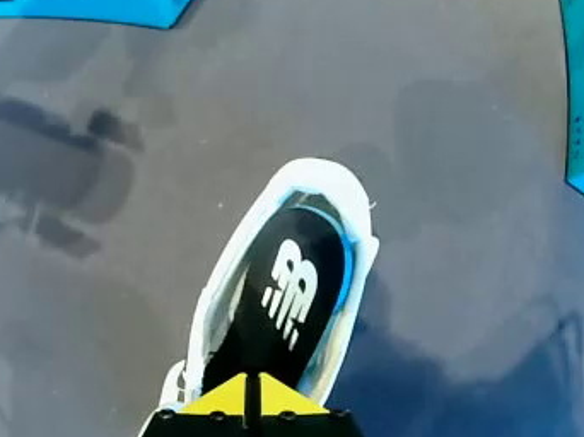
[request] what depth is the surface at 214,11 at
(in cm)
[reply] 31.0
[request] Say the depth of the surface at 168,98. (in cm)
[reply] 29.2
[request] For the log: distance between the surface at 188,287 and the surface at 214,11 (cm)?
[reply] 26.5
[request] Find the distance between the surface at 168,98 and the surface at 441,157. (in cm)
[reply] 23.8
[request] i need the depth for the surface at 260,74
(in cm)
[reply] 29.4
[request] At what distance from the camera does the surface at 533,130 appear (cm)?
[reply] 28.2
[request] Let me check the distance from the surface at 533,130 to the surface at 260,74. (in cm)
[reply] 26.1
